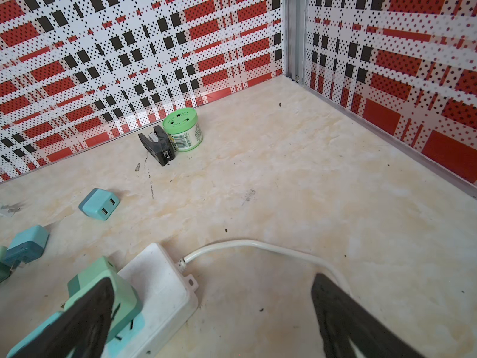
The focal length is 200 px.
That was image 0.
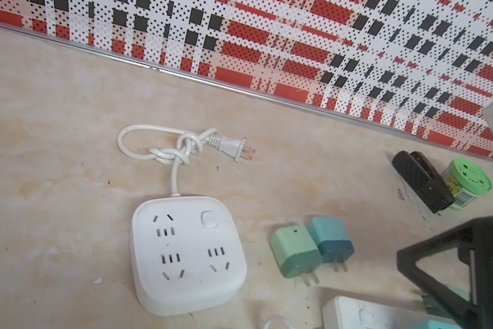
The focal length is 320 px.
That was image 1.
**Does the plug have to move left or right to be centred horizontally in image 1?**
left

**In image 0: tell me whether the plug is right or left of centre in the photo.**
left

